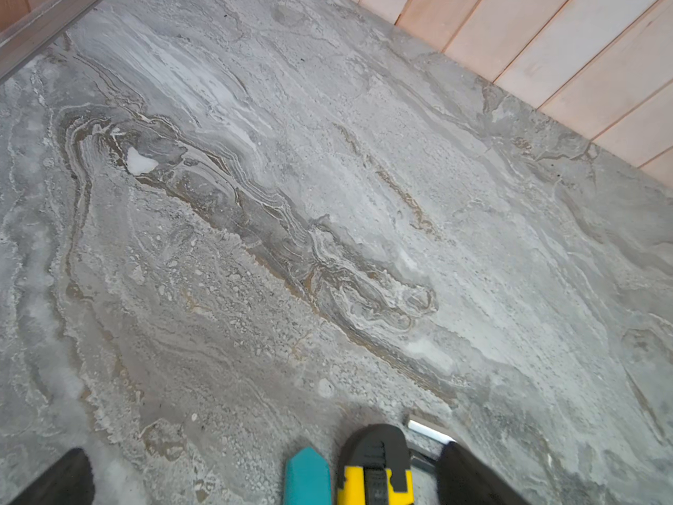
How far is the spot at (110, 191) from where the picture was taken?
20.1 cm.
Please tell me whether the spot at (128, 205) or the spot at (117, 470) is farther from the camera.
The spot at (128, 205).
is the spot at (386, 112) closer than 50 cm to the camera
Yep.
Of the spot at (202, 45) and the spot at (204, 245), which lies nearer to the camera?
The spot at (204, 245).
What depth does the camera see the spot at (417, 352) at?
25.3 cm.
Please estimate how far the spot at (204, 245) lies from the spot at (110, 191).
6.8 cm.
